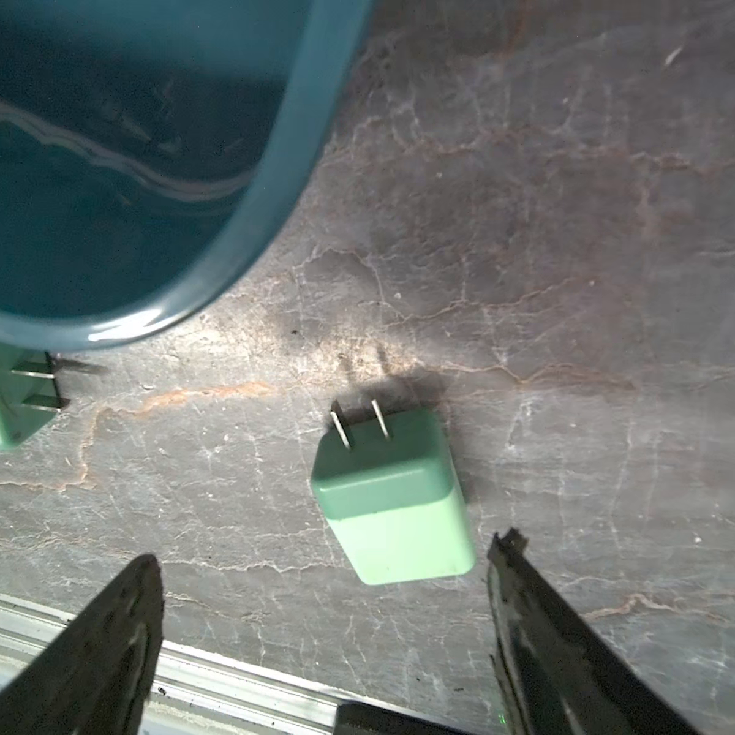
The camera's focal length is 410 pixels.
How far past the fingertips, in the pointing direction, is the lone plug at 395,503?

2.9 centimetres

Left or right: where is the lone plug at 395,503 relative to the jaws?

right

